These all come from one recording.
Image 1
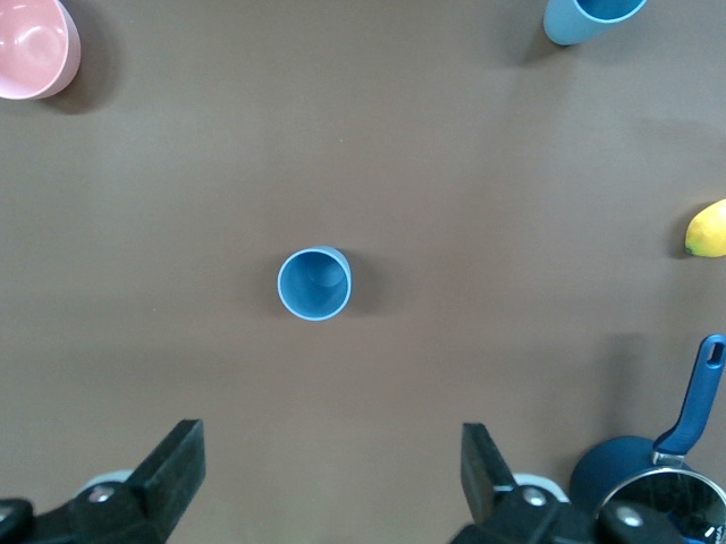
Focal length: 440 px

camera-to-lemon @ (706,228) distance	51.0 centimetres.
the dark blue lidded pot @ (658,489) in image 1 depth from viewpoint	53.5 centimetres.
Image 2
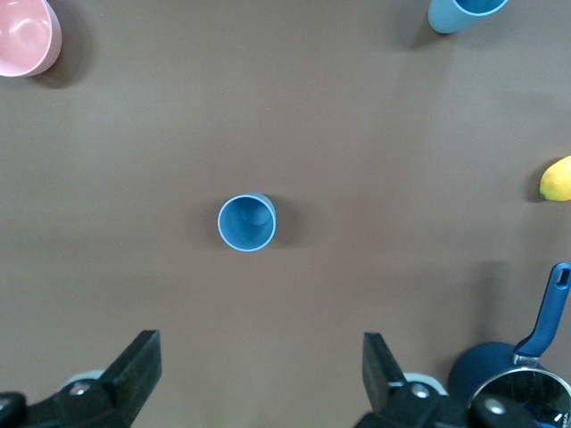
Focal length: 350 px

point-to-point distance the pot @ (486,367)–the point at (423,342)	10.0 centimetres.
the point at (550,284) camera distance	47.7 centimetres.
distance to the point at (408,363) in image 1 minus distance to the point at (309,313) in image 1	10.2 centimetres.
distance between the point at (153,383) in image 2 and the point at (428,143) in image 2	52.0 centimetres.
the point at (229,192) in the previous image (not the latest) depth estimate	56.0 centimetres.
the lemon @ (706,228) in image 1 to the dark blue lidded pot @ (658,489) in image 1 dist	32.2 centimetres.
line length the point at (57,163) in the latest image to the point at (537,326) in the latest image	79.2 centimetres.
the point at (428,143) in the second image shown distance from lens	54.2 centimetres.
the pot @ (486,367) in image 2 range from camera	54.4 centimetres.
